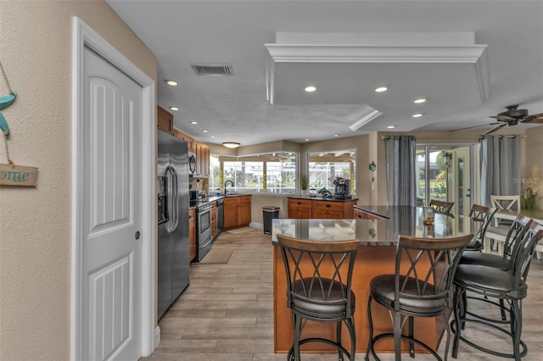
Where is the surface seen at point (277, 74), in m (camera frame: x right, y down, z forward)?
(0.05, -0.88, 1.96)

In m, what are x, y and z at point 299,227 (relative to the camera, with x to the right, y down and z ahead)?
(0.26, 0.45, 2.24)

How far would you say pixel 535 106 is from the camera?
11.1 ft

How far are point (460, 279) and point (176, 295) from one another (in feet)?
8.94

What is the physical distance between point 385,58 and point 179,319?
2953 mm

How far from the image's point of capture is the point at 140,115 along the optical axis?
185 centimetres

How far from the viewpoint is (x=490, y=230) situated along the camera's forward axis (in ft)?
13.1

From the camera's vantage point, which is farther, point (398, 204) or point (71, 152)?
point (398, 204)

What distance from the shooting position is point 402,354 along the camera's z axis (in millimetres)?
1917

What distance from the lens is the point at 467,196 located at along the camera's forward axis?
5.23 meters

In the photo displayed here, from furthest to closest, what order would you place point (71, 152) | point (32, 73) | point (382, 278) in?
1. point (382, 278)
2. point (71, 152)
3. point (32, 73)

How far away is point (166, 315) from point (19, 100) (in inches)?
88.0

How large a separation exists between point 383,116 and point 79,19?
132 inches

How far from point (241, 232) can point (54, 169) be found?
5.12 m

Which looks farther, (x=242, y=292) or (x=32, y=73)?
(x=242, y=292)

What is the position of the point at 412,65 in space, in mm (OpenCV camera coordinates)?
(1088, -886, 1817)

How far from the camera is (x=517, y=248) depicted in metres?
1.82

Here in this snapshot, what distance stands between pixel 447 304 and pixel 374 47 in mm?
1845

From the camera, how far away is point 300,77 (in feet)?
6.59

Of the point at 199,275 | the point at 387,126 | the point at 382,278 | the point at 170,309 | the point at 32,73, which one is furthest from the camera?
the point at 387,126

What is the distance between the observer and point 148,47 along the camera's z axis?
188cm

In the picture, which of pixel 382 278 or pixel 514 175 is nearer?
pixel 382 278

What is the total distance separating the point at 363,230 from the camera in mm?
2111
